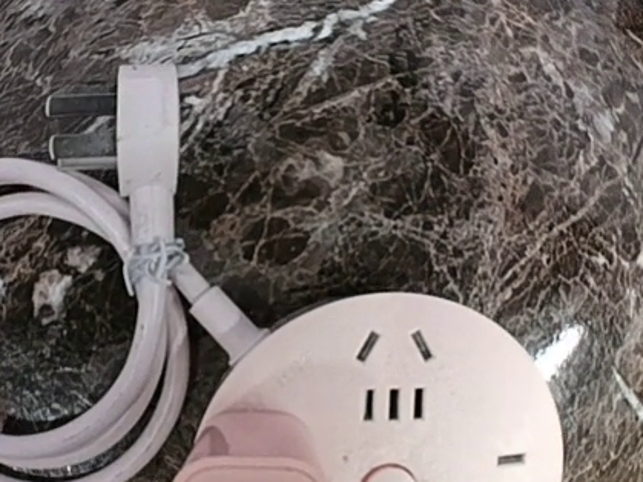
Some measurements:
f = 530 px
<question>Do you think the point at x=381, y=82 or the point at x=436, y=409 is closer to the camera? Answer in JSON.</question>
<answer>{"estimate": "point at x=436, y=409"}</answer>
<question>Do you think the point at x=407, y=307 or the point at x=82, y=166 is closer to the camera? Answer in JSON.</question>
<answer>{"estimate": "point at x=407, y=307"}</answer>
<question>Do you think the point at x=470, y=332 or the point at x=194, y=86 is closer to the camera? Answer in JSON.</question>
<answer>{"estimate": "point at x=470, y=332"}</answer>
